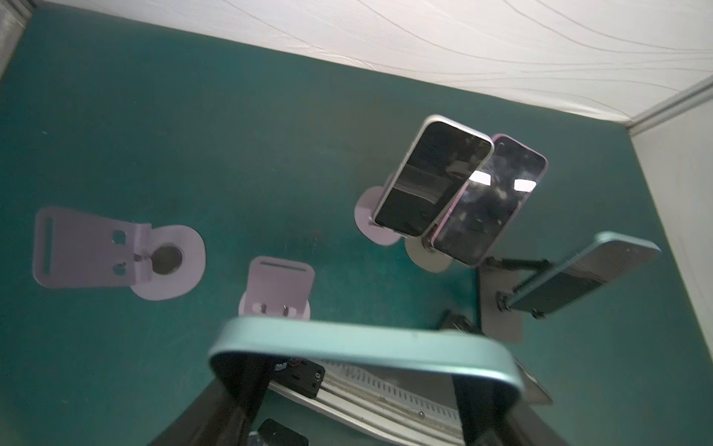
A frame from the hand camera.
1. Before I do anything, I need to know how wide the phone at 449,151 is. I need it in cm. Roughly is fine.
Close to 7 centimetres.
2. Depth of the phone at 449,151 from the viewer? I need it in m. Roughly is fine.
It's 0.24 metres away.
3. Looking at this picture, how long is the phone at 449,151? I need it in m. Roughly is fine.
Looks like 0.14 metres.
